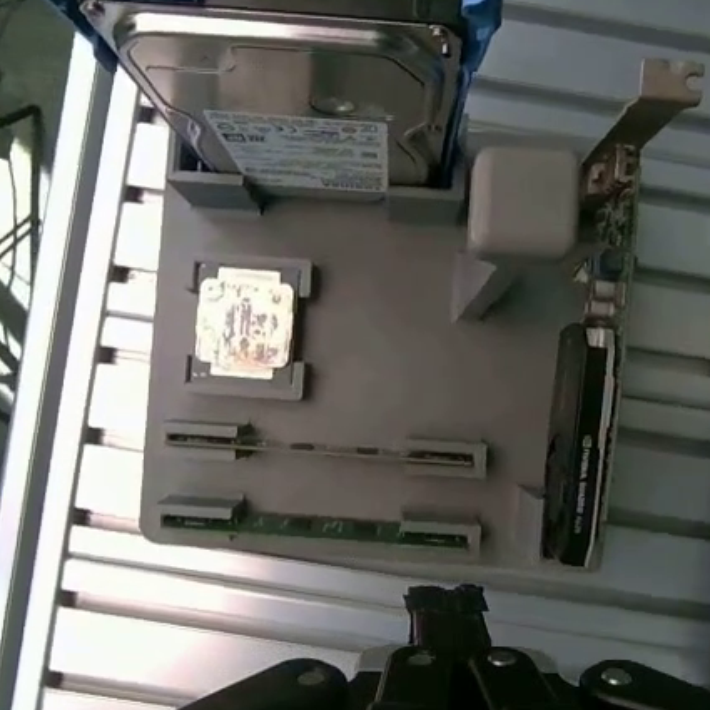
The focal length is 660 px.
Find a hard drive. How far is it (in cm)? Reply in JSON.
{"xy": [298, 82], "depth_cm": 19.4}
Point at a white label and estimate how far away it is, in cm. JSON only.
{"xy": [279, 149], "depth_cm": 24.7}
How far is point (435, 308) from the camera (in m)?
0.315
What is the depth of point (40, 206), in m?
1.161
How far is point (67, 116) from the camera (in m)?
0.324
